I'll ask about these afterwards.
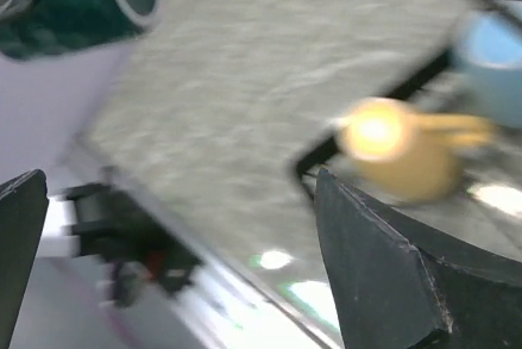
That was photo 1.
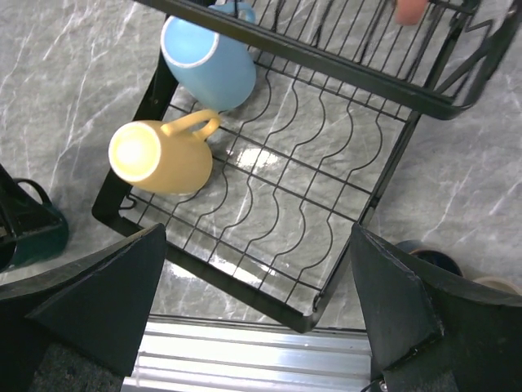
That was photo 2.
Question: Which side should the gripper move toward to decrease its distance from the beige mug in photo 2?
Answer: left

